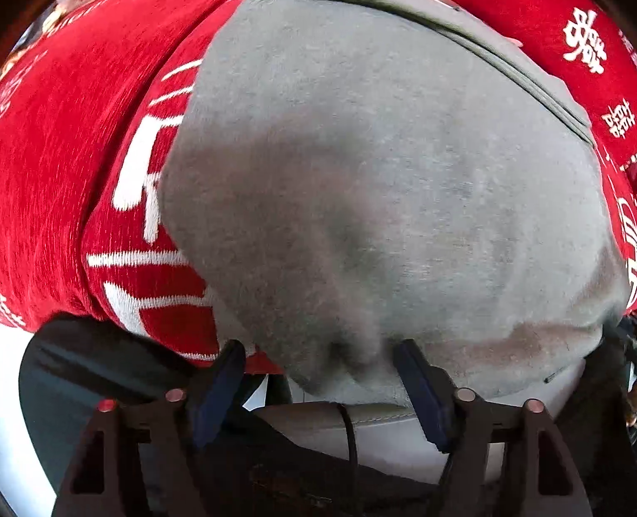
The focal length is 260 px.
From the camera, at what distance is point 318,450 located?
117mm

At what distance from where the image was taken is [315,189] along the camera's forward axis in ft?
0.306

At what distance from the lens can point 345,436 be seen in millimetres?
123

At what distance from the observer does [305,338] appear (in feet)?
0.340

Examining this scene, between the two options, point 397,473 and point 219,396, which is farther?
point 397,473

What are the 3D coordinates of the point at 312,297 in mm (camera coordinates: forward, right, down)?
(99, -2, 15)

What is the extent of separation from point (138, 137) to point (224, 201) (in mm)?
62

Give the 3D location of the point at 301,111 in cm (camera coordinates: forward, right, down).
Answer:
(8.9, -0.7, -5.8)

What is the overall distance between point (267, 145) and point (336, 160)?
27 mm

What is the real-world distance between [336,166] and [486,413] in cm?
10.2

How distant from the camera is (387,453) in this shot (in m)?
0.117

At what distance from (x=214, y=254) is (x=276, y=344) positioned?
4.5 centimetres

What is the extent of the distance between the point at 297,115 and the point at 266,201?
36 mm

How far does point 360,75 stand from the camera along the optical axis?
8.7 centimetres

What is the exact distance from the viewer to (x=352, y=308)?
0.332 feet

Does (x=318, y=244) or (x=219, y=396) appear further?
(x=318, y=244)

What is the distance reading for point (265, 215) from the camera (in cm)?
9.3

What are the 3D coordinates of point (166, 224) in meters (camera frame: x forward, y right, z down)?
(0.092, -0.062, -0.015)

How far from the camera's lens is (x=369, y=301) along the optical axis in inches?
4.04
